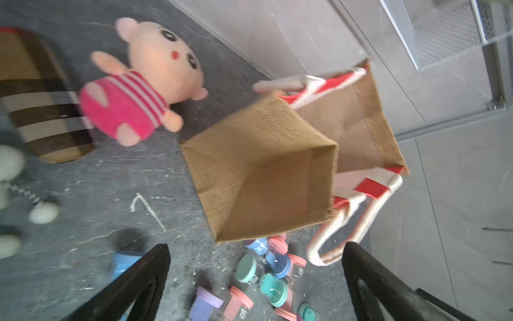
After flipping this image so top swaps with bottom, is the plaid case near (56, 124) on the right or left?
left
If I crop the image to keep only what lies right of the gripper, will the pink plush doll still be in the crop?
no
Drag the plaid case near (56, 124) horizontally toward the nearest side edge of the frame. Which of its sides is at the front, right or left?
left
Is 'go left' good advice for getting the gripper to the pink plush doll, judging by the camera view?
yes
